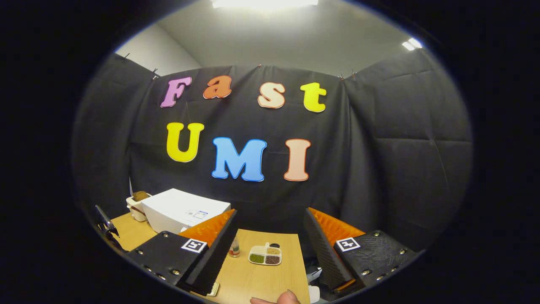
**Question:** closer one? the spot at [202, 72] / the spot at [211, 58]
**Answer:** the spot at [202, 72]

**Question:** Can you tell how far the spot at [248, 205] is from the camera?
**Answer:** approximately 0.817 m

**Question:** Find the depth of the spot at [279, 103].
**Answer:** approximately 0.865 m

